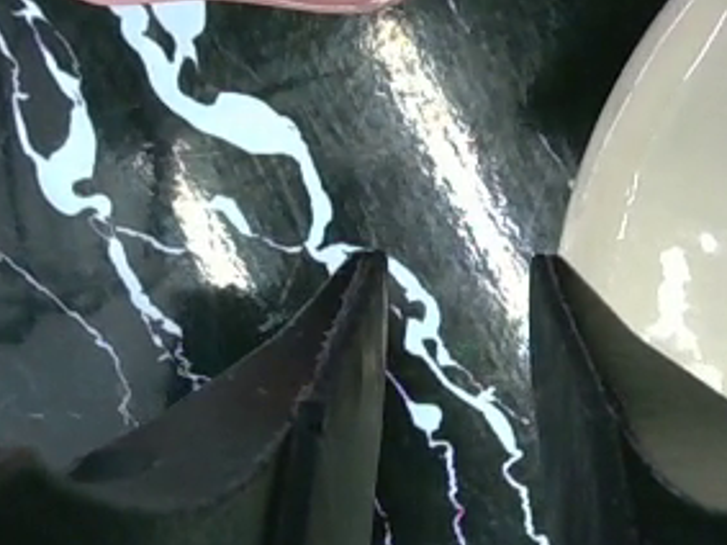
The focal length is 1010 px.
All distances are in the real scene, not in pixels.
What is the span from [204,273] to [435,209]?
0.056m

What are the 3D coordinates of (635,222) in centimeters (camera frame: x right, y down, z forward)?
(4.7, -0.8, 16.9)

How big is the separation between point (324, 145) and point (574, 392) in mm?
111

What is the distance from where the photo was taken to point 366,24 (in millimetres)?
182

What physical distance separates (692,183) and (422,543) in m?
0.108

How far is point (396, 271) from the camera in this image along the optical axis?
0.202 meters

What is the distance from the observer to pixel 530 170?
7.18 inches

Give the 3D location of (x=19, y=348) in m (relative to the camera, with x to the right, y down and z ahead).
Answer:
(-0.080, 0.017, 0.250)

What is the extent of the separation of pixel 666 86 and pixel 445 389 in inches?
3.21

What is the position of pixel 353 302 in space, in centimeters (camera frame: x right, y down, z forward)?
(-0.1, 0.3, 12.0)

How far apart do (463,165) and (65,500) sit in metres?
0.150

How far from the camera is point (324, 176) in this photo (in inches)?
7.83

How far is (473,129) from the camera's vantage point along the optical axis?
18.3 cm

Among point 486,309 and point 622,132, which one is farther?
point 486,309

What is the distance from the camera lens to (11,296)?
0.244 meters

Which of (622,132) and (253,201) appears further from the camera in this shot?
(253,201)

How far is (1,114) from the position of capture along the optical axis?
8.74 inches

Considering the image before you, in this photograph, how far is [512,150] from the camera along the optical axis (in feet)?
0.597

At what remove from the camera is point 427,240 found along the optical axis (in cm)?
19.7

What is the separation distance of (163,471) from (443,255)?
0.127m
